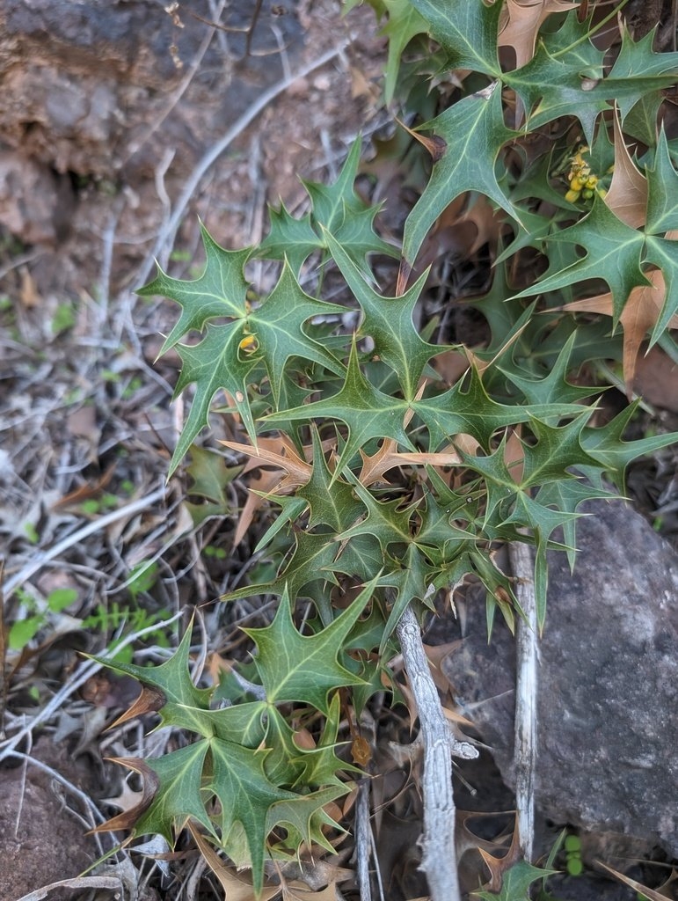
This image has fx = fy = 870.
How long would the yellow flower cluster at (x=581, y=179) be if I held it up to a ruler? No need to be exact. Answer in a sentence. In the real world, the longest dimension of the yellow flower cluster at (x=581, y=179) is about 0.03 m.
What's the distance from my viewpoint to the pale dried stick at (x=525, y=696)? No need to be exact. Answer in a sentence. From the lens, the pale dried stick at (x=525, y=696) is about 0.47 m away.
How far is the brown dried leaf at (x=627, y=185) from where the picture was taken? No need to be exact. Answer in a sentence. From the lens, the brown dried leaf at (x=627, y=185) is about 0.43 m away.
